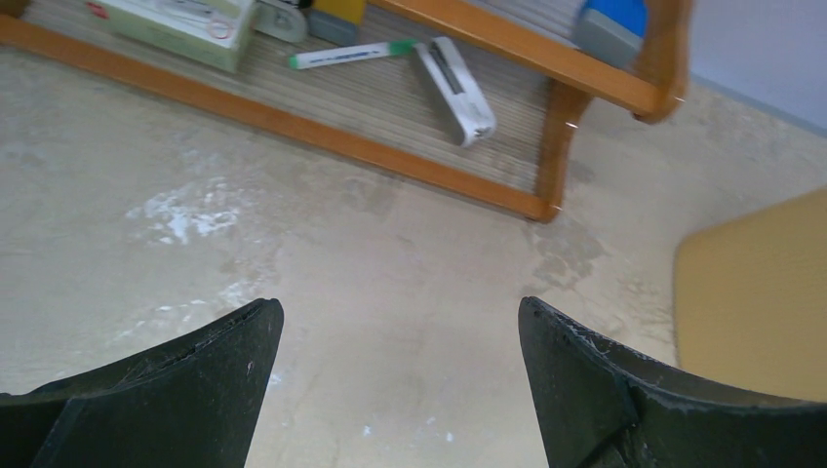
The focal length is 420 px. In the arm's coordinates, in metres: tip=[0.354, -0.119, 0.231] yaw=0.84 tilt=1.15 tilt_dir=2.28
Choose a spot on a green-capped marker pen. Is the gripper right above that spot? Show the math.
Green-capped marker pen: at (383, 49)
Where the gripper would land: (334, 339)
Gap right in the image ≈ 0.025 m
Gap up in the image ≈ 0.261 m
Image right, in the arm's axes = (cos(yaw), sin(yaw)) = (cos(0.84), sin(0.84)) = (0.667, 0.745)
Image up, in the arm's axes = (-sin(yaw), cos(yaw)) = (-0.745, 0.667)
Move = gap right * image right + gap up * image up = 0.025 * (0.667, 0.745) + 0.261 * (-0.745, 0.667) = (-0.178, 0.193) m
New position = tip + move = (0.354, -0.119) + (-0.178, 0.193) = (0.176, 0.074) m
Length of the move = sqrt((-0.178)^2 + 0.193^2) = 0.263 m
Lined up (within 0.02 m)? 0.263 >= 0.02, so no
